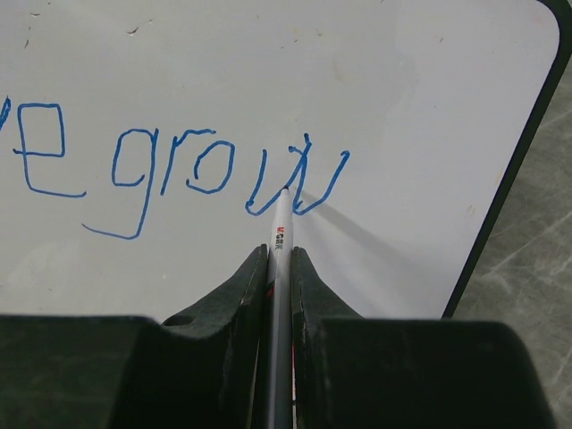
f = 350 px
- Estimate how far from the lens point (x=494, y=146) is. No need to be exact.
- about 17 cm
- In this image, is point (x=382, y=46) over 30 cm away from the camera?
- no
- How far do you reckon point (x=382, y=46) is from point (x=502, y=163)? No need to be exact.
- about 8 cm
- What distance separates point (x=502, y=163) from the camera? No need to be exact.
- about 17 cm
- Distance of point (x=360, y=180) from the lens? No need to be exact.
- about 19 cm
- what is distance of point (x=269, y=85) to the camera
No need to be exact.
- about 18 cm
